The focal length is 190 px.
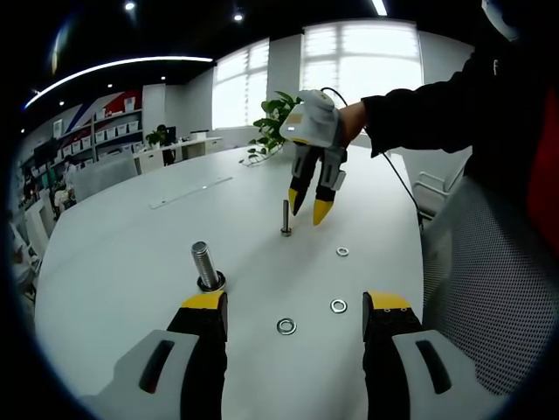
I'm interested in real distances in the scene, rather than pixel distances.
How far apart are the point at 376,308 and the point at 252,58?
164.90 inches

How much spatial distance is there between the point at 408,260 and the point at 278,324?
0.724 feet

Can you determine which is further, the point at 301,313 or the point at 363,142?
the point at 363,142

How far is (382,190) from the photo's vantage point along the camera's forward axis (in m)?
0.54

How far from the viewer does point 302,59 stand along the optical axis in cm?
219.3

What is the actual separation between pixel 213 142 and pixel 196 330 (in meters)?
3.73

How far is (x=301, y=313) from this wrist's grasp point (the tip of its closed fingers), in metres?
0.08

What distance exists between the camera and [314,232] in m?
0.32

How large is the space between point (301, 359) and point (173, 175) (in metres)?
0.81

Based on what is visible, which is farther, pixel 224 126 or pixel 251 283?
pixel 224 126

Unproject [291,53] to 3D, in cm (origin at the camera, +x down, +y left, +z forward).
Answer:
(-262.7, -1.8, 220.9)

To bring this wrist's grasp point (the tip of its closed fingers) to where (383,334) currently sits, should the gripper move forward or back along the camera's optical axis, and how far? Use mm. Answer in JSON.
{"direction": "back", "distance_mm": 54}

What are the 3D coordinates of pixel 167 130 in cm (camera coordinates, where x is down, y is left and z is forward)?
(-166.5, 248.2, 285.5)

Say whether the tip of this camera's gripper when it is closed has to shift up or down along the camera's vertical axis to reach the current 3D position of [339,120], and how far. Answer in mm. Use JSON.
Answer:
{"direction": "up", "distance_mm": 188}

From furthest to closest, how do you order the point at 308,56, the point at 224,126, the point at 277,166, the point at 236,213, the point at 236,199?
the point at 224,126 > the point at 308,56 > the point at 277,166 > the point at 236,199 > the point at 236,213

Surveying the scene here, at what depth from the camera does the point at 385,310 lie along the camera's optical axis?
3.12 inches

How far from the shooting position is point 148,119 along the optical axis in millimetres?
3402

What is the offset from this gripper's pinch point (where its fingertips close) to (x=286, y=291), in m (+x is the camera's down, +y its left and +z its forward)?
(0.033, 0.007, 0.087)

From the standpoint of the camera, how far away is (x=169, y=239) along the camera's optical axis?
0.913 ft

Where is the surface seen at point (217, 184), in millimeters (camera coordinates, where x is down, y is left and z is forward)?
(-93, 233, 551)

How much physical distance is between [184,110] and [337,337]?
6098 mm

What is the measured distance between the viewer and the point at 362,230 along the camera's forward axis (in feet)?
1.06

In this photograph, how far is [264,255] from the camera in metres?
0.26

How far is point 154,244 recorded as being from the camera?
0.856 ft

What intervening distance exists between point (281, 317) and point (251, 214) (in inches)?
9.37

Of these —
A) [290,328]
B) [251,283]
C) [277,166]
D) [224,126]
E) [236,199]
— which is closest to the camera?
[290,328]

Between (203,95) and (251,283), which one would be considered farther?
(203,95)
